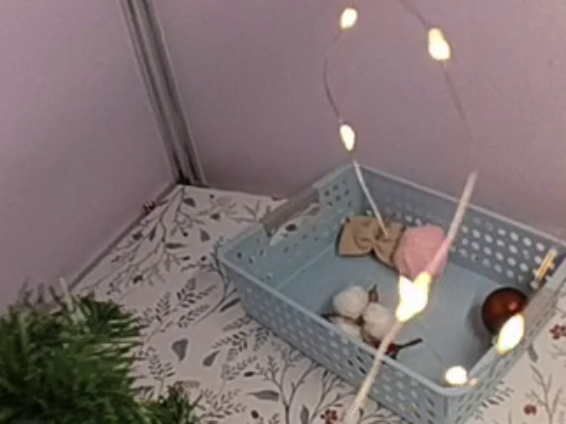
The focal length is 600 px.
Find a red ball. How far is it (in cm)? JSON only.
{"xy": [505, 302], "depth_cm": 51.6}
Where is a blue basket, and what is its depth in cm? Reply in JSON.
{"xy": [283, 263], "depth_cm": 65.4}
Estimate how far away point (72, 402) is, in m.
0.146
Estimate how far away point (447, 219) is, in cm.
61.3
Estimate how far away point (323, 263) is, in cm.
67.4
